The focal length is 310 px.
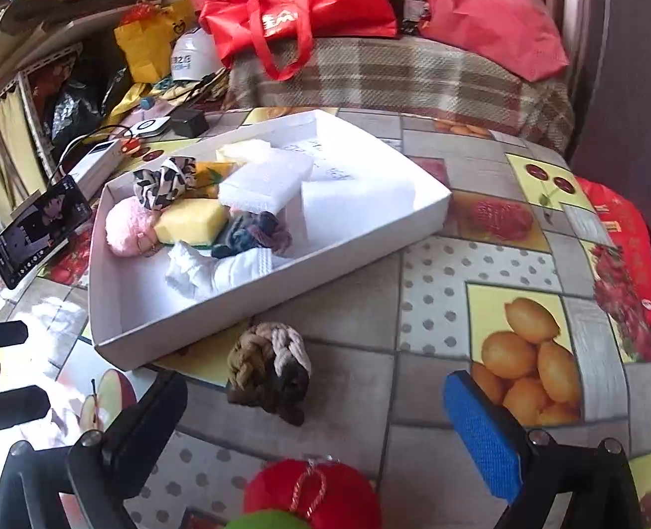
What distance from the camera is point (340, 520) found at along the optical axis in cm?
9.4

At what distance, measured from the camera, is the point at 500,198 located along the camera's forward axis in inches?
12.00

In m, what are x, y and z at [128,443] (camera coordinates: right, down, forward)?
(-0.052, 0.047, 0.059)

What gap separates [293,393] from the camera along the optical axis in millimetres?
162

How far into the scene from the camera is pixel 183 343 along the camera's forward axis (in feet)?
0.633

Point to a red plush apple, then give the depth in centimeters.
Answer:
[314,509], 9.7 centimeters

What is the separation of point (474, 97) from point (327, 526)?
2.042 feet

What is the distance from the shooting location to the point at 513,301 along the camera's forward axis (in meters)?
0.216

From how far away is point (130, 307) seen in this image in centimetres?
22.1

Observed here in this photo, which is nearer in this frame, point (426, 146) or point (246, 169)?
point (246, 169)

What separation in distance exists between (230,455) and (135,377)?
3.71 inches

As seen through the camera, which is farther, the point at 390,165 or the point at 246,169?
the point at 390,165

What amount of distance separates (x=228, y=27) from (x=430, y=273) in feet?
2.014

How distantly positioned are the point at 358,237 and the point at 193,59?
74.4 cm

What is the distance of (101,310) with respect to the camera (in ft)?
0.612

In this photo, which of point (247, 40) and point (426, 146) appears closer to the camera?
point (426, 146)

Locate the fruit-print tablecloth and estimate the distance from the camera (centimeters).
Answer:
[443,295], 22.5 centimeters

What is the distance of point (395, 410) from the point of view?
0.169m

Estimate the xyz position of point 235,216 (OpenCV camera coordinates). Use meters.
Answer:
(-0.078, -0.042, 0.258)

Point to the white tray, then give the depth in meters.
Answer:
[368,240], 0.218 meters
